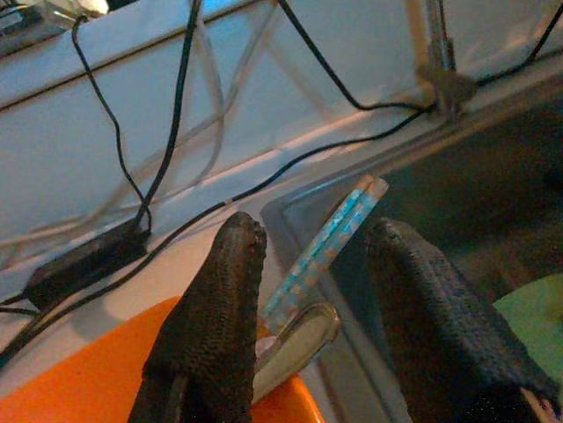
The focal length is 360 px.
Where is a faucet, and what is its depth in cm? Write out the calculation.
Location: (454, 88)
Endpoints: (417, 68), (454, 54)
Size in pixels = sqrt((454 - 417)^2 + (68 - 54)^2) = 40 px
True size: about 4.1 cm
Depth = focal length * true size / size in pixels = 360 * 4.1 / 40 = 36.9 cm
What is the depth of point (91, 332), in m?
0.33
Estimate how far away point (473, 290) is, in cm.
6.8
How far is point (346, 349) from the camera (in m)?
0.20
